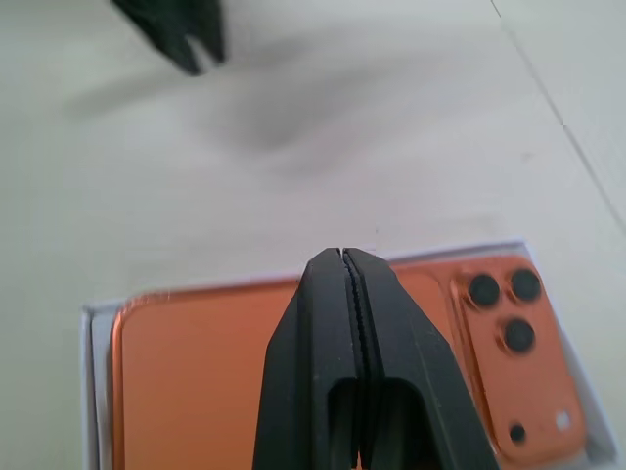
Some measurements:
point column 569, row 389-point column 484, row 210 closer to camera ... Point column 569, row 389.
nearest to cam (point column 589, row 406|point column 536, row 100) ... Point column 589, row 406.
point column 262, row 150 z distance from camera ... 0.197 metres.
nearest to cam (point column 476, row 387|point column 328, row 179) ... Point column 476, row 387.
